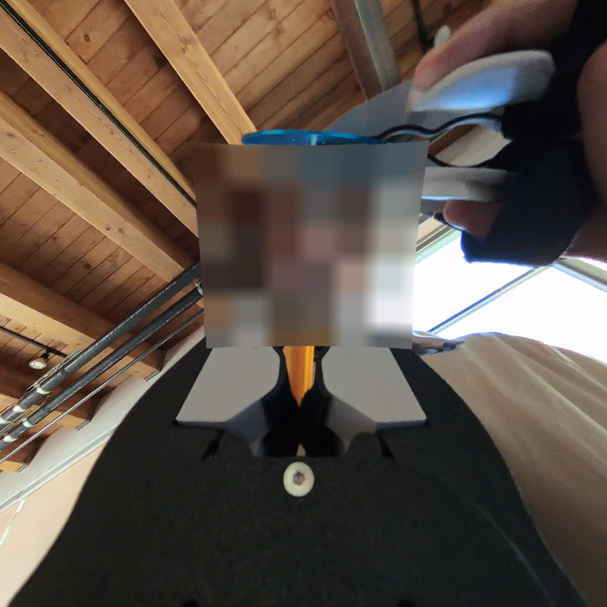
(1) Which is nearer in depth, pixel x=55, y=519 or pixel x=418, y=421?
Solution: Pixel x=418, y=421
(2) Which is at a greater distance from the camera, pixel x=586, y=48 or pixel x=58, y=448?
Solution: Pixel x=58, y=448
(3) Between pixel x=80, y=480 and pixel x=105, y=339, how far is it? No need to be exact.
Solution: Roughly 162 cm
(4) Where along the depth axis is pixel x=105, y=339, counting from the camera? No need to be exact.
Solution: Roughly 231 cm
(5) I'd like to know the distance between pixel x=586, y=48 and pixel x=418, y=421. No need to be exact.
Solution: Roughly 10 cm
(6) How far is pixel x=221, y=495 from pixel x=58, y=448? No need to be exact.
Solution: Roughly 471 cm
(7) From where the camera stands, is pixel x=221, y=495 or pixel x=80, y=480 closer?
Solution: Pixel x=221, y=495
